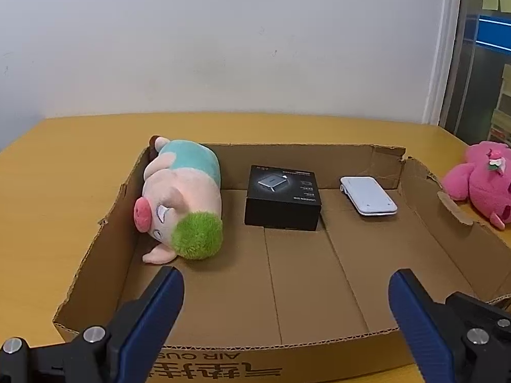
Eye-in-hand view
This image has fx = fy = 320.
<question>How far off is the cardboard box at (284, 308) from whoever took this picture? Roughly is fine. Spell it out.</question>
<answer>Three hundred eight millimetres</answer>
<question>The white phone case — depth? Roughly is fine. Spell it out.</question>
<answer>Four hundred eighty-nine millimetres</answer>
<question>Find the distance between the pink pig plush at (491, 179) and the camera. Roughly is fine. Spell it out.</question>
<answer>Four hundred sixty-seven millimetres</answer>
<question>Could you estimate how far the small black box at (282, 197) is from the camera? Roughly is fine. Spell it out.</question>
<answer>Four hundred fifteen millimetres</answer>
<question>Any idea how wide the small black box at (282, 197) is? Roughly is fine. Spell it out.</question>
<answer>Ninety-seven millimetres</answer>
